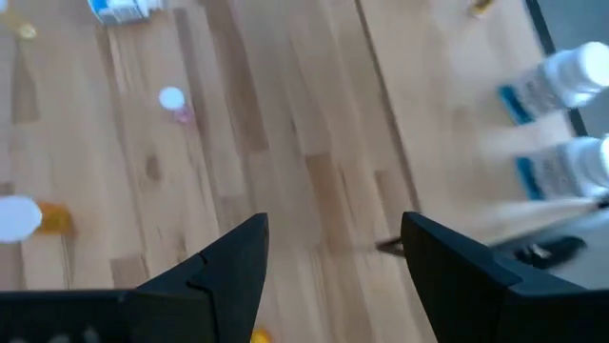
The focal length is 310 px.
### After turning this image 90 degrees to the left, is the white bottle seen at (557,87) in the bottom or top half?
top

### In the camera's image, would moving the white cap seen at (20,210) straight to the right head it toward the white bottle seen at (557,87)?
yes

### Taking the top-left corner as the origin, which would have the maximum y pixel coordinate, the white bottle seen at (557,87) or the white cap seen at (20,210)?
the white cap

